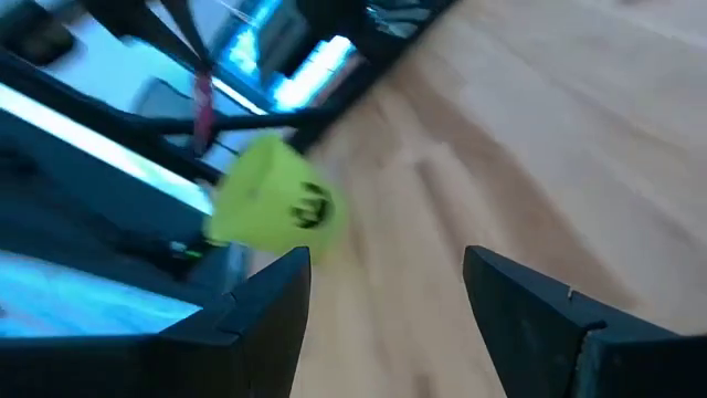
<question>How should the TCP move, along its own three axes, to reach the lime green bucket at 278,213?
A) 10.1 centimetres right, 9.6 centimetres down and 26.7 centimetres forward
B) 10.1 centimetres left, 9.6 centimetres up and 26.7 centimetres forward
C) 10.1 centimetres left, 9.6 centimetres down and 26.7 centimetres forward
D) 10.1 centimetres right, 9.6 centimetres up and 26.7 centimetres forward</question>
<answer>C)</answer>
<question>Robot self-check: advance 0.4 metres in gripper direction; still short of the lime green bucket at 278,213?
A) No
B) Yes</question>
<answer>A)</answer>
